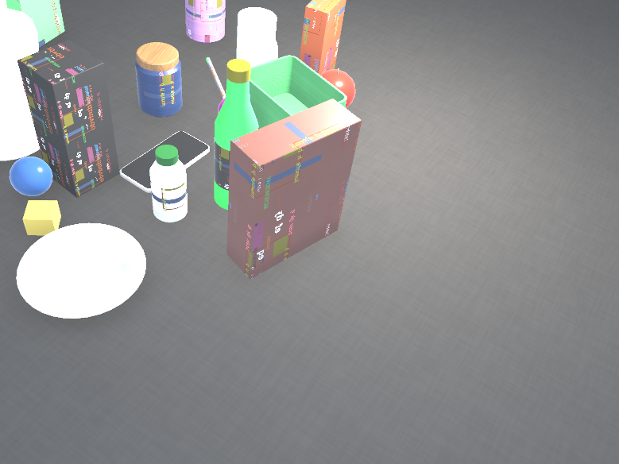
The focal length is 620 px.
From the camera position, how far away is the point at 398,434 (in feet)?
2.36

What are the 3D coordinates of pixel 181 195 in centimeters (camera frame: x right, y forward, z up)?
(-18.0, 87.3, 5.2)

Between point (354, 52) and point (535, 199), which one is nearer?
point (535, 199)

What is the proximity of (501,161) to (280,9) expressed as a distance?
60.7cm

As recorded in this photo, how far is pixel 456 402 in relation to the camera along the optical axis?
0.76 metres

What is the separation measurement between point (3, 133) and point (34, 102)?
0.14 meters

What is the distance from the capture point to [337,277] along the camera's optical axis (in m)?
0.87

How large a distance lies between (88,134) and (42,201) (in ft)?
0.37

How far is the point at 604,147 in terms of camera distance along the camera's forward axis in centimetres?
115.5

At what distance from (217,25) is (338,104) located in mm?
525

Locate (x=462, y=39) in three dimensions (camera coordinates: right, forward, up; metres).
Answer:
(0.337, 1.371, 0.426)

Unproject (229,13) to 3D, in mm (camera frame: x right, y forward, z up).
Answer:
(-171, 1326, 466)

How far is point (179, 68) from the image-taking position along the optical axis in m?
1.02

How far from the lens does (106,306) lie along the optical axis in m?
0.77

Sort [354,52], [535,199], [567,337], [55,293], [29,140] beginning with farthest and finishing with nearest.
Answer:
1. [354,52]
2. [535,199]
3. [29,140]
4. [567,337]
5. [55,293]

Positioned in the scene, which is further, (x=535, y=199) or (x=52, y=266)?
(x=535, y=199)

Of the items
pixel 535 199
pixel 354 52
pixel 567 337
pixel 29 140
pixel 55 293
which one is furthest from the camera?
pixel 354 52

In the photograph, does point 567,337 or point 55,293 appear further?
point 567,337

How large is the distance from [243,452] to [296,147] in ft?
1.15

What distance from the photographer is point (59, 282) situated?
80.1 centimetres

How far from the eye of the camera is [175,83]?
1.02 m

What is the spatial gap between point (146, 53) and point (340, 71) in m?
0.33

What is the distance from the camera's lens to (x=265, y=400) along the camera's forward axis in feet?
2.38
